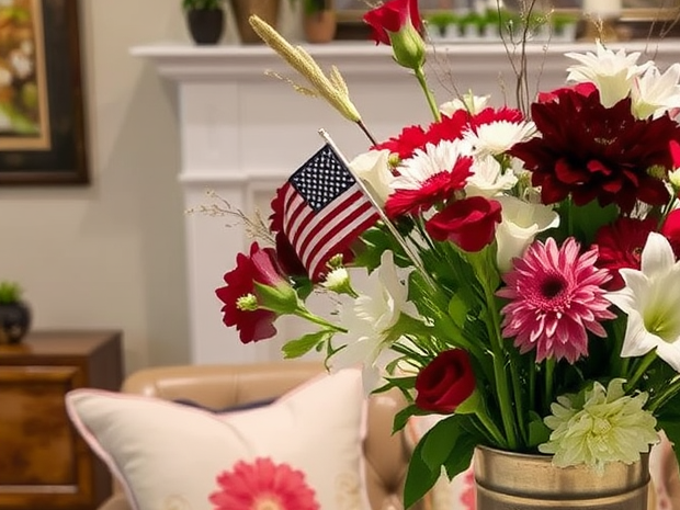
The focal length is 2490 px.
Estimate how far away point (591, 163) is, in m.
2.127
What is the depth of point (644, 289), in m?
2.137
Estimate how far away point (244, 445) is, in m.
3.994
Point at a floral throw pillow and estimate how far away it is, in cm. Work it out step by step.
Location: (235, 473)
Edge pixels: (108, 466), (362, 479)
Apparent span = √((362 - 108)² + (479 - 466)²) = 254 px
True span ≈ 40.6 cm
Distance from the camera = focal length × true span / apparent span = 2490 × 40.6 / 254 = 398.0 cm
